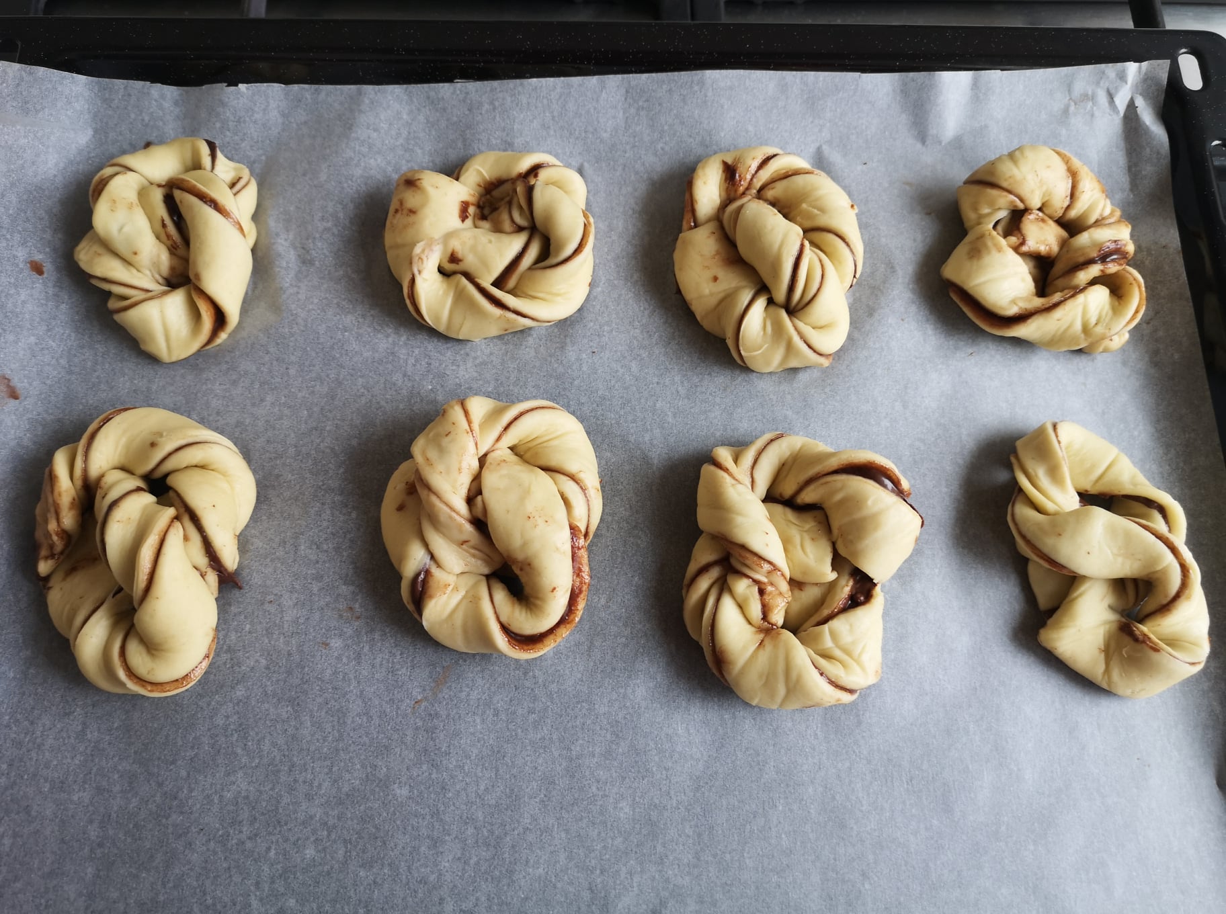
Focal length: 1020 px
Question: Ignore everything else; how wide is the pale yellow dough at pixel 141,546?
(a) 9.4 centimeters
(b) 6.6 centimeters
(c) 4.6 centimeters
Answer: (b) 6.6 centimeters

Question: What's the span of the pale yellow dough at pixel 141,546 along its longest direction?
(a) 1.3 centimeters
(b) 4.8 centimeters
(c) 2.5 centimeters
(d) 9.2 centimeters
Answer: (d) 9.2 centimeters

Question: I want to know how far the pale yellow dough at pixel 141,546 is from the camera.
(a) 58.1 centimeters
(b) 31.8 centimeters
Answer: (b) 31.8 centimeters

